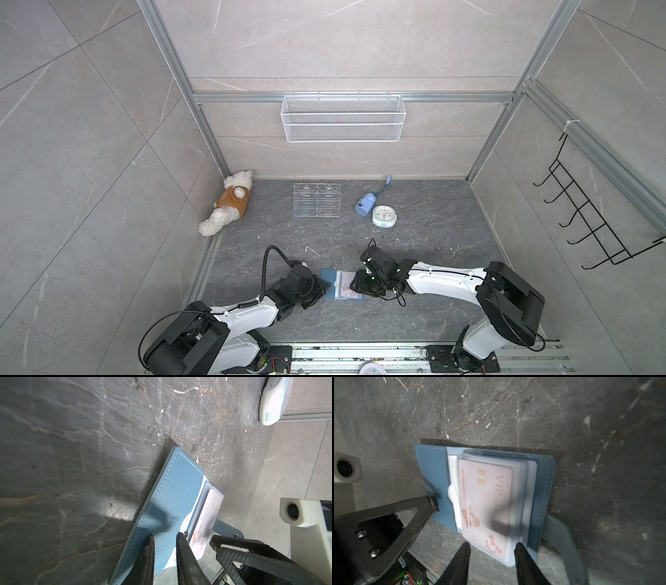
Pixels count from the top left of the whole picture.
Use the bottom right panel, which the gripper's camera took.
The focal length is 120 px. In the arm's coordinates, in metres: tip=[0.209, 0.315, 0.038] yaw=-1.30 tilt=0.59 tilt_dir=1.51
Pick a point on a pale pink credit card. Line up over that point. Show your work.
Pale pink credit card: pixel (486, 499)
Spot straight below the gripper: (499, 537)
Offset right in the image ≈ -0.013 m
Offset up in the image ≈ 0.032 m
Image right, in the arm's axes = (cos(yaw), sin(yaw)) = (cos(-1.30), sin(-1.30)) = (0.267, -0.964)
Image up, in the arm's axes = (-sin(yaw), cos(yaw)) = (0.964, 0.267)
Move = offset right × image right + offset up × image up = -0.013 × (0.267, -0.964) + 0.032 × (0.964, 0.267) = (0.027, 0.021) m
Target = tip + move = (0.209, 0.315) + (0.027, 0.021) = (0.236, 0.336) m
Length of the move = √(0.027² + 0.021²) = 0.034 m
Lined up already (within 0.02 m)? 0.034 ≥ 0.02, so no
